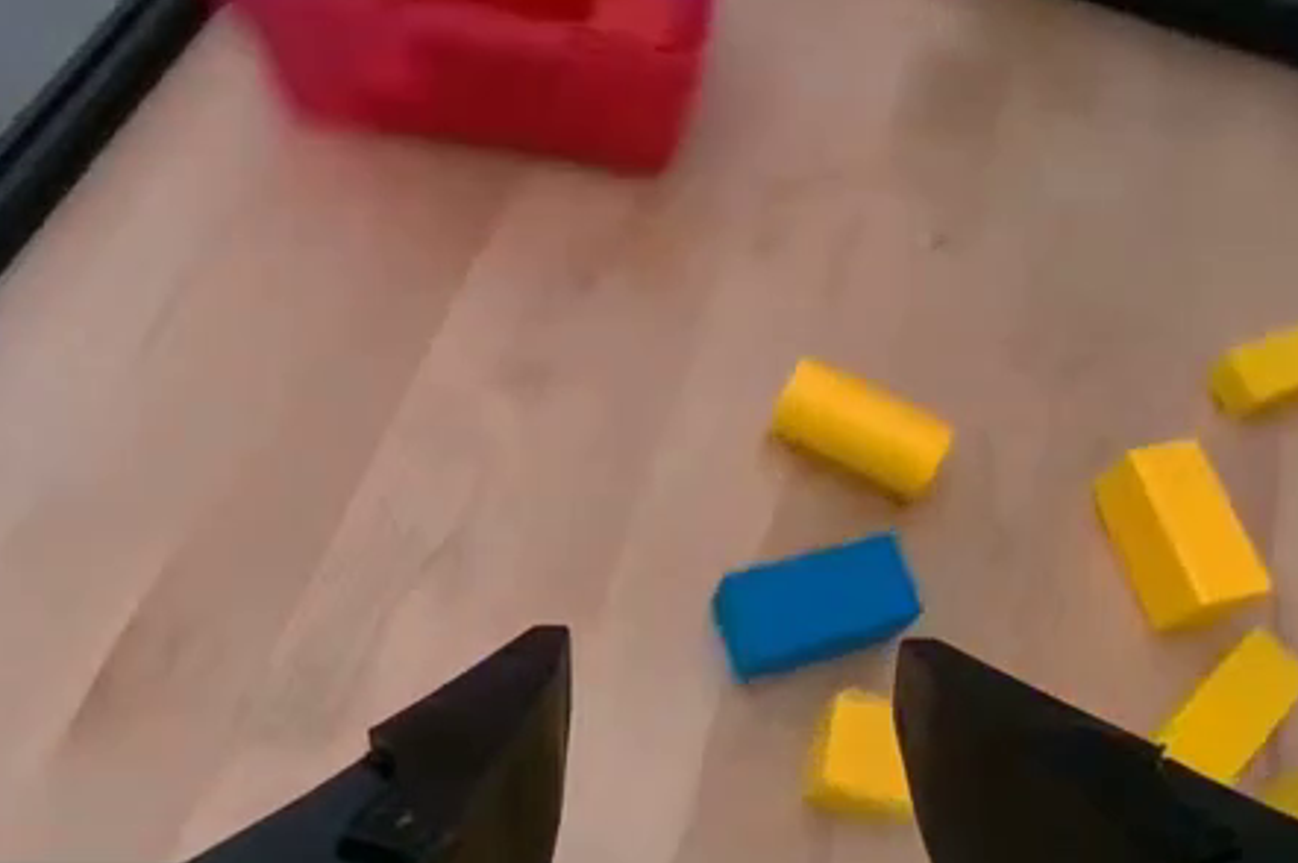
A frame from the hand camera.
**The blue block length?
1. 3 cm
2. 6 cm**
2. 6 cm

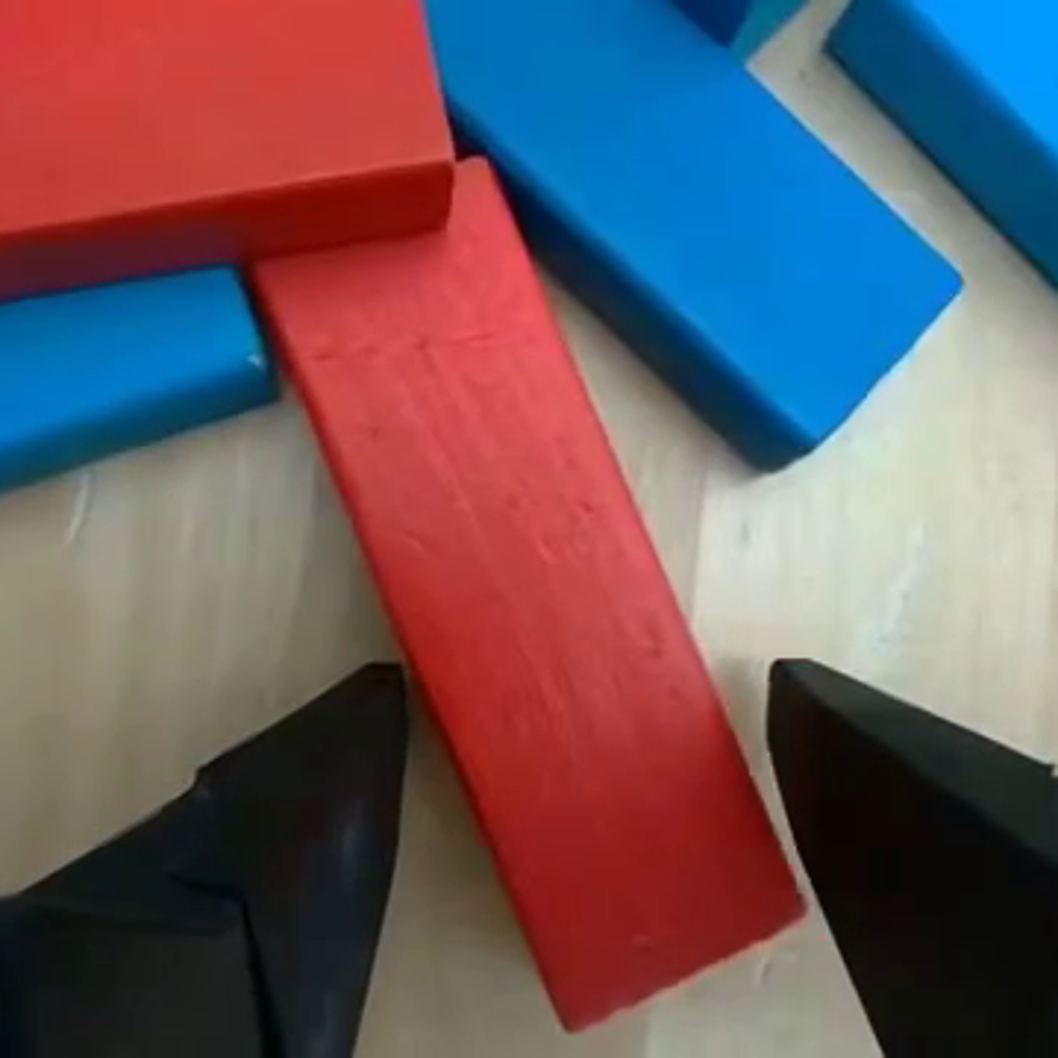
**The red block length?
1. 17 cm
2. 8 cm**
2. 8 cm

